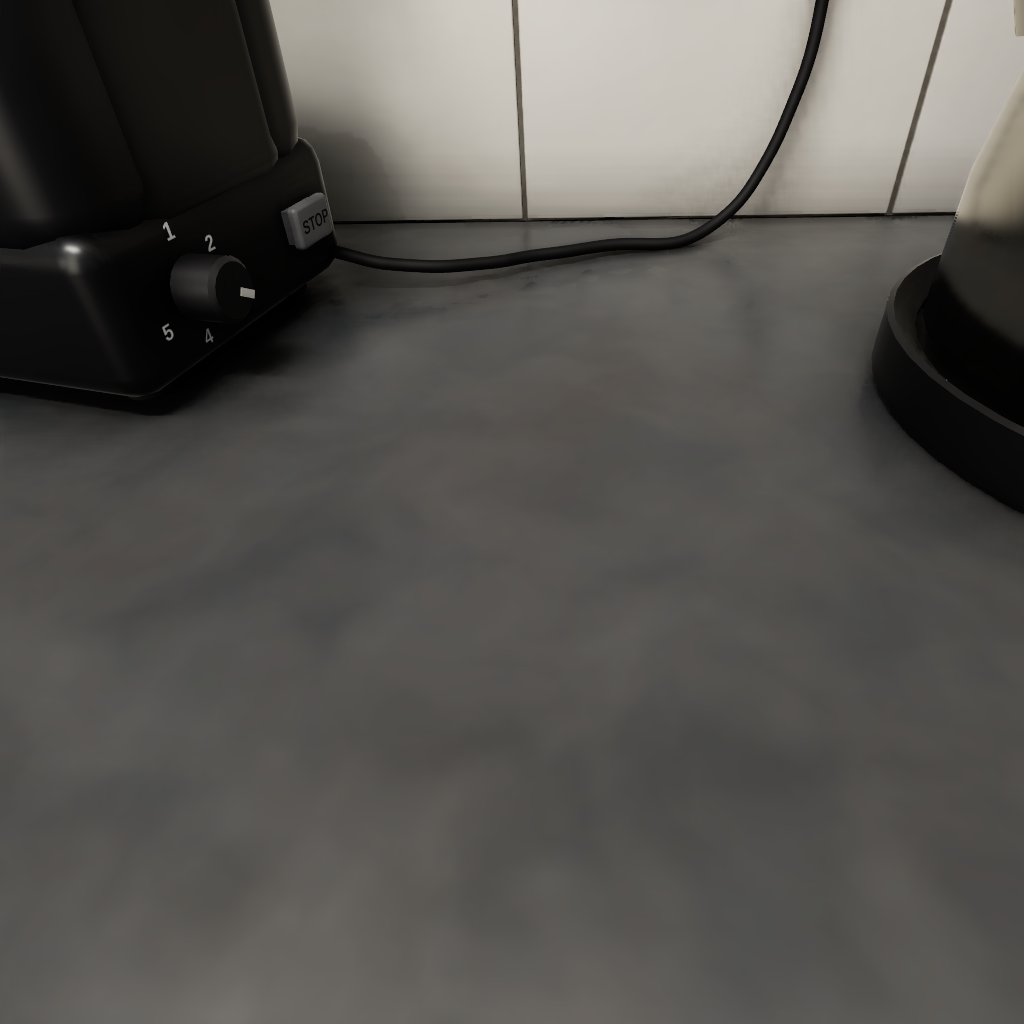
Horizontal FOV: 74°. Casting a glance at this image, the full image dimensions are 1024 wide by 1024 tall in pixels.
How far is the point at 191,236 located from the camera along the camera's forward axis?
255mm

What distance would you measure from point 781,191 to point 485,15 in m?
0.183

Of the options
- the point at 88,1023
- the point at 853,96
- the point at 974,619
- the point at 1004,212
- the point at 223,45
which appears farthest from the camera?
the point at 853,96

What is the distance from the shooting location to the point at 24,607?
19.0 centimetres

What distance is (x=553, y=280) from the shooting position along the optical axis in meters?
0.342

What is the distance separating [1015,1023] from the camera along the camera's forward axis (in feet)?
0.349

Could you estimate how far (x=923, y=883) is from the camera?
0.401 ft

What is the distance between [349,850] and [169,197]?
0.746ft

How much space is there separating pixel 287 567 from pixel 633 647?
100 mm

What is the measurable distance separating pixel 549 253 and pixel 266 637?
0.253 meters

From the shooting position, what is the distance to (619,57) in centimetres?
35.2

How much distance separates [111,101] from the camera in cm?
21.7

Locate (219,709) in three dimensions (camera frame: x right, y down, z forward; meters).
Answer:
(-0.069, 0.046, 0.160)

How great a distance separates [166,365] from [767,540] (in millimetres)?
219

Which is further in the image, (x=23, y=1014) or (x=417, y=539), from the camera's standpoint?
(x=417, y=539)

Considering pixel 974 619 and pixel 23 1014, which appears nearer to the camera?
pixel 23 1014

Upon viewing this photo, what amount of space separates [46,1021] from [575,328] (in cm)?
27.0

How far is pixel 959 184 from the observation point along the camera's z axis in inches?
14.39

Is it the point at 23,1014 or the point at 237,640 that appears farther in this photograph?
the point at 237,640

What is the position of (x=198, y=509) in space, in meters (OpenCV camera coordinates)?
(-0.100, -0.001, 0.218)

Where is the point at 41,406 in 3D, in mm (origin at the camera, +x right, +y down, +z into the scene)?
(-190, -43, 276)

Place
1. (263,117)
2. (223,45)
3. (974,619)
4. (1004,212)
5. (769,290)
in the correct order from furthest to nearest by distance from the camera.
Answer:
1. (769,290)
2. (263,117)
3. (223,45)
4. (1004,212)
5. (974,619)

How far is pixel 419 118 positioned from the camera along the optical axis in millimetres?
385
